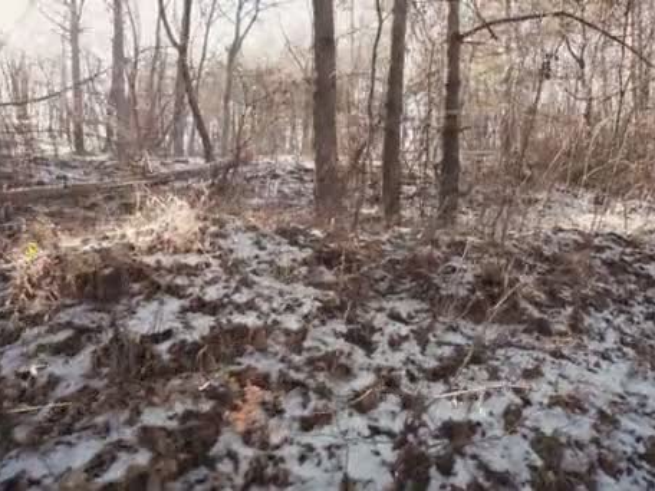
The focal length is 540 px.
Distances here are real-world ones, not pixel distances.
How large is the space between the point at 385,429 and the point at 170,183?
3.35 metres

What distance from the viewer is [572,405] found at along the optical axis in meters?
2.35

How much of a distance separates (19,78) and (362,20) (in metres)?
4.69

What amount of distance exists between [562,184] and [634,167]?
2.57 feet

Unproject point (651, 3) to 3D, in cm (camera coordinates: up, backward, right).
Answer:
(284, -608, 380)

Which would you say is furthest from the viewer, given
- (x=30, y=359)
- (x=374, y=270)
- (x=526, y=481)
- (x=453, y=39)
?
(x=453, y=39)

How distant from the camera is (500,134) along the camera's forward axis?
429cm

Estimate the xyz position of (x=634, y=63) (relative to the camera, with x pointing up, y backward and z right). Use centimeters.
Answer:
(179, -512, 303)

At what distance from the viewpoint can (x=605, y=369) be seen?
264cm

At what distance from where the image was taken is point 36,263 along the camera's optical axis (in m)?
2.72

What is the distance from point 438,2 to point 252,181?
8.20 ft

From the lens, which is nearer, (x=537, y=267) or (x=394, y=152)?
(x=537, y=267)

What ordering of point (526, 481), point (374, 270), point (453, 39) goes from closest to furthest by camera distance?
1. point (526, 481)
2. point (374, 270)
3. point (453, 39)

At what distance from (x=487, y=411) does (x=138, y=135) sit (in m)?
4.89

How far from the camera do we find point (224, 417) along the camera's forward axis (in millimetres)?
2121

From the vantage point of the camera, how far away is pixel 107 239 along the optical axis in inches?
119

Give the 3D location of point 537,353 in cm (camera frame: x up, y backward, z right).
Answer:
(-55, -265, 106)

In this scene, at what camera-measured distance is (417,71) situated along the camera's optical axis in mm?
5458

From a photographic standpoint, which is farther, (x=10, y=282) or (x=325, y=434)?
(x=10, y=282)

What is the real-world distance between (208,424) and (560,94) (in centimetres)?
549

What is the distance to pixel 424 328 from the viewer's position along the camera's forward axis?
2731mm

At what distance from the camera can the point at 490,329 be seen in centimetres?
280

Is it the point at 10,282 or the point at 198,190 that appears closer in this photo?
the point at 10,282
